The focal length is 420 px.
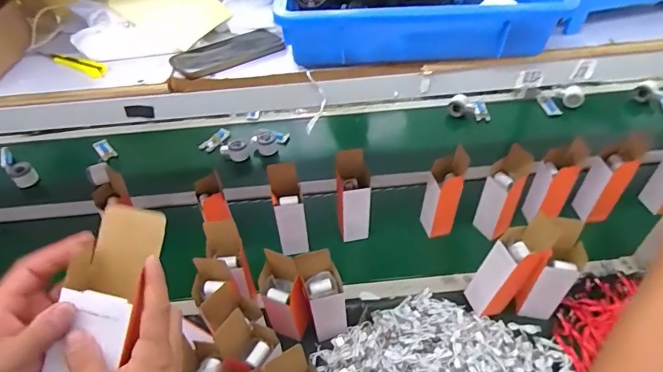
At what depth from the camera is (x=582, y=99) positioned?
1379 mm

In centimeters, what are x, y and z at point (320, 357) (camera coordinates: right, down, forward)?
(-2.2, 34.3, 84.7)

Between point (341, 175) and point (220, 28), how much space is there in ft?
1.353

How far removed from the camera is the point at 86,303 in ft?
1.163

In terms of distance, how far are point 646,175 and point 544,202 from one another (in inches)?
15.54

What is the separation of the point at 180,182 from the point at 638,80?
1.589 m

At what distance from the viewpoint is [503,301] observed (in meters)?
0.868

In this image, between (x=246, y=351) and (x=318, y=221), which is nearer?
(x=246, y=351)

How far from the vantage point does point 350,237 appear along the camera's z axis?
1042 mm

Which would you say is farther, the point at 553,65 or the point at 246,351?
the point at 246,351

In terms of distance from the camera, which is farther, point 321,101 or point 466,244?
point 466,244

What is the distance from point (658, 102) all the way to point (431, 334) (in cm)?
115.7

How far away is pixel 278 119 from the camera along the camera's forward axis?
1.459 meters

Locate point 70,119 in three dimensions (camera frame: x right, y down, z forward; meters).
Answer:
(-0.370, -0.094, 0.601)

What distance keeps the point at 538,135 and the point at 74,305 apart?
139.3 centimetres

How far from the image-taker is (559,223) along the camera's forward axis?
768 millimetres

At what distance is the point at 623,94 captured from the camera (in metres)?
1.399

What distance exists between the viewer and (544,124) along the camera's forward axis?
1397 mm

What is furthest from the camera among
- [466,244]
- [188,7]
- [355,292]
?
[466,244]

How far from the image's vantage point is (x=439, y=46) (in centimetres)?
55.7

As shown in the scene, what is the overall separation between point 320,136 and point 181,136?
473mm

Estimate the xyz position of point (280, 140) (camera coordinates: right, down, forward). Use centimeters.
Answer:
(-16.3, -14.3, 134.2)

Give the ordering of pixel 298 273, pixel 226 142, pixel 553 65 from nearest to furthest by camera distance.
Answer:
pixel 553 65, pixel 298 273, pixel 226 142
